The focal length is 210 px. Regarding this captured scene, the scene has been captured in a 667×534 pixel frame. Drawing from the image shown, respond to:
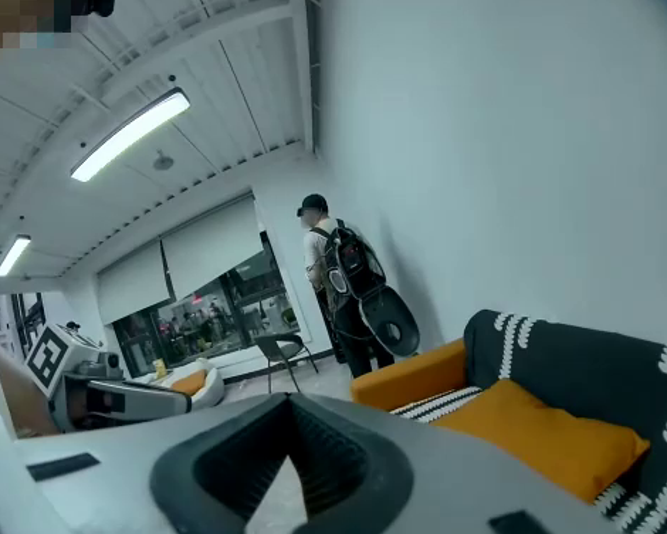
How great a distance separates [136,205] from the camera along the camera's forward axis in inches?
89.97

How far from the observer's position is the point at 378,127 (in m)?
1.232

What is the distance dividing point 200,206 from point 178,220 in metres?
0.429

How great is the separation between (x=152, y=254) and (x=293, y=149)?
8.943ft

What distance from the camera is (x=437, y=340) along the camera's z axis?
1302 mm

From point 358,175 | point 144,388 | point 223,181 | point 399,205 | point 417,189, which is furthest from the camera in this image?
point 223,181

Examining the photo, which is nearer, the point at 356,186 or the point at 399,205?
the point at 399,205

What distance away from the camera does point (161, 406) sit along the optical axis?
0.141m

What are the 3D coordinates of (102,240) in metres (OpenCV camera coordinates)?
(-3.896, -0.556, 2.417)

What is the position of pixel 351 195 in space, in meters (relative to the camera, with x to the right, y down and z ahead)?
(0.190, -0.725, 2.160)

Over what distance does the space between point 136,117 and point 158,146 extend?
0.863 meters

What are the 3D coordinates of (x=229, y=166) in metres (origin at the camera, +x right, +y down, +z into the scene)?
(-1.430, -1.462, 2.691)

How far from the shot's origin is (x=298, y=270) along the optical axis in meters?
2.743

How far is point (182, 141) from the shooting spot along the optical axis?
1837 millimetres

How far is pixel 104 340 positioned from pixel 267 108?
4490 millimetres

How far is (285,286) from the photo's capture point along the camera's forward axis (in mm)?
2732

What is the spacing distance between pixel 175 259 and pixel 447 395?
3.545m

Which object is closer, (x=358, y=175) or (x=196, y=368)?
(x=358, y=175)

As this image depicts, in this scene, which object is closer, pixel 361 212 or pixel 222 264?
pixel 361 212

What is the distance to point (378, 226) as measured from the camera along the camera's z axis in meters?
1.782

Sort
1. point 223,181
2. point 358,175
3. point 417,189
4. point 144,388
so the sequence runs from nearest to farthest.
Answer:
point 144,388, point 417,189, point 358,175, point 223,181

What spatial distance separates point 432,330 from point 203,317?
2957 millimetres

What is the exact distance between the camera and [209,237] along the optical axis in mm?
2798
